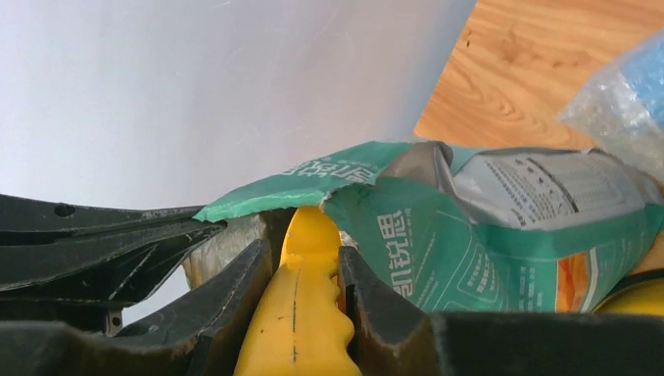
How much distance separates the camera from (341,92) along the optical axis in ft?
2.099

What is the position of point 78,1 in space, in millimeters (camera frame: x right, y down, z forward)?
(-285, -210, 467)

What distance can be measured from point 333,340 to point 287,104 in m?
0.568

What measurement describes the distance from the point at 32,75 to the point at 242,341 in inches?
21.63

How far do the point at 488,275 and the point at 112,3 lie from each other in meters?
0.494

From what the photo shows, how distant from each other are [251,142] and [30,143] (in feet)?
0.938

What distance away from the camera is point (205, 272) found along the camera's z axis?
0.248 metres

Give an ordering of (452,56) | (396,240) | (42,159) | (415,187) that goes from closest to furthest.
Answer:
(396,240), (415,187), (42,159), (452,56)

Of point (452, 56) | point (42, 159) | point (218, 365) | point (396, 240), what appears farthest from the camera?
point (452, 56)

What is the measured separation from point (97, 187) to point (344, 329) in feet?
1.988

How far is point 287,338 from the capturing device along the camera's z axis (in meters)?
0.077

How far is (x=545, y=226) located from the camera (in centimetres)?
26.0

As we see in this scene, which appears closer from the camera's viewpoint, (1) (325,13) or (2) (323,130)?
(1) (325,13)

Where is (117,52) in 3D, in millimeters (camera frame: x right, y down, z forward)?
(-262, -165, 507)

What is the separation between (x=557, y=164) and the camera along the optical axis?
312 mm

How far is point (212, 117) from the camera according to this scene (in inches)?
23.31

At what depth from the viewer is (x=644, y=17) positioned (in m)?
0.394

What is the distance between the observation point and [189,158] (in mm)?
612

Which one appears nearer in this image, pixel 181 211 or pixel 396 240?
pixel 396 240

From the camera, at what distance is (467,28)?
0.597 meters

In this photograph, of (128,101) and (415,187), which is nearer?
(415,187)

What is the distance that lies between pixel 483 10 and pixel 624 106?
43.0 centimetres

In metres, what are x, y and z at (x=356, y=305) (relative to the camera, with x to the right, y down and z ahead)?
(0.005, 0.025, 0.088)
